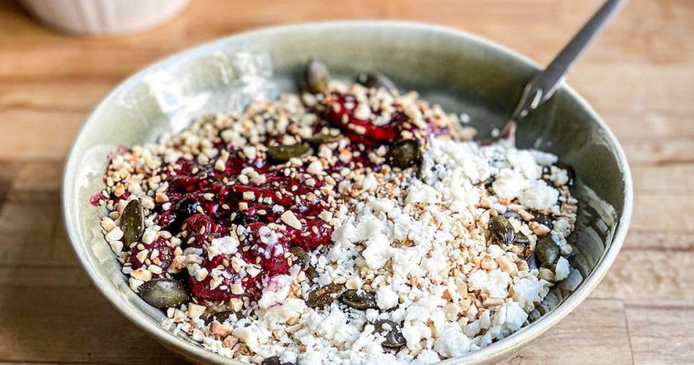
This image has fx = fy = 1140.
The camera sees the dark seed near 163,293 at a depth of 32.3 cm.
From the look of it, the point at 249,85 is 40.3 cm from the camera.
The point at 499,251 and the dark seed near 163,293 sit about 9.8 cm from each other.
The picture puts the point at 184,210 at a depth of 34.2 cm.
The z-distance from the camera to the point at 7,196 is 39.8 cm.
